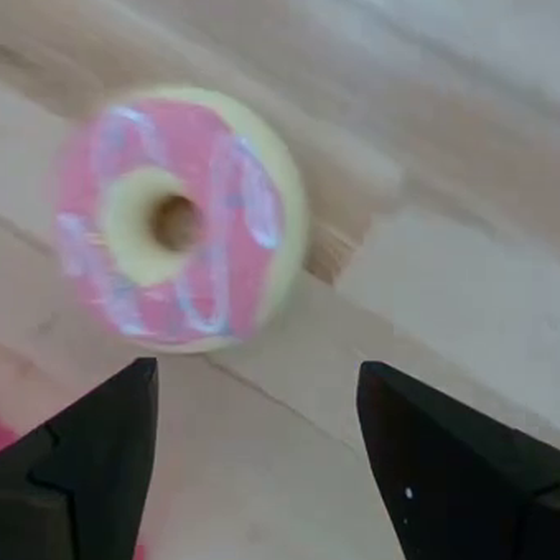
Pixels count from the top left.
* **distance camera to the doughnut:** 167 millimetres.
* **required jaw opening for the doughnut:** 76 millimetres.
